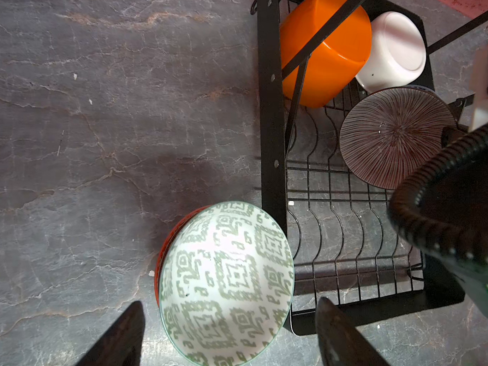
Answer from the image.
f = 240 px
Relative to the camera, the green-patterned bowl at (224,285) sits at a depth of 21.7 centimetres.
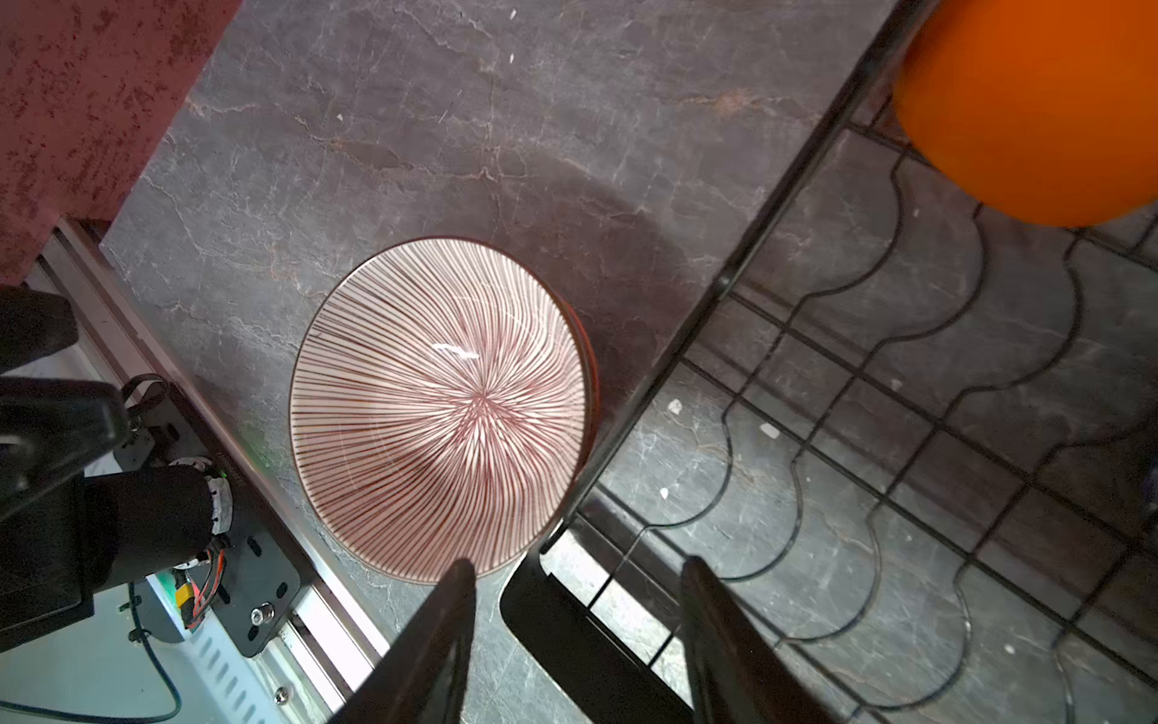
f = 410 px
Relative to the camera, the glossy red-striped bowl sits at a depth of 19.0 centimetres.
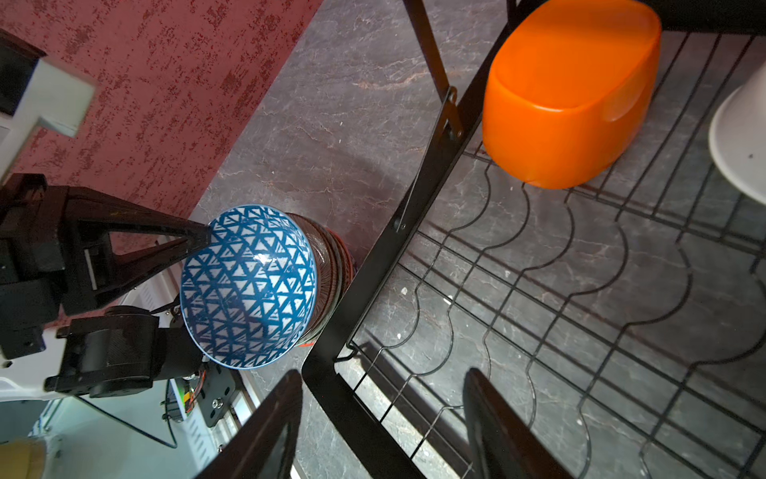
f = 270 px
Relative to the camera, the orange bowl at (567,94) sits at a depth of 16.8 centimetres.
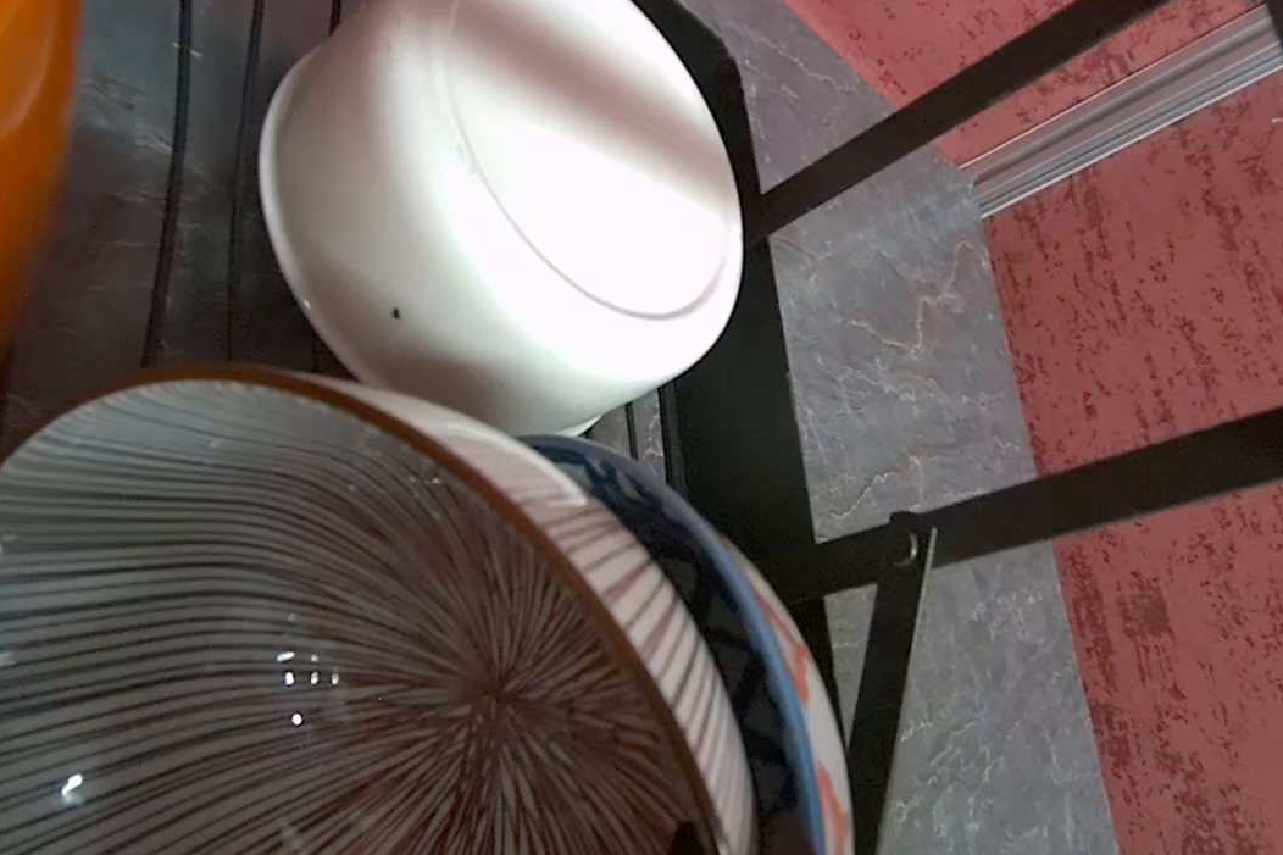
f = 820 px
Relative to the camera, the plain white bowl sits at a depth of 15.7 centimetres.
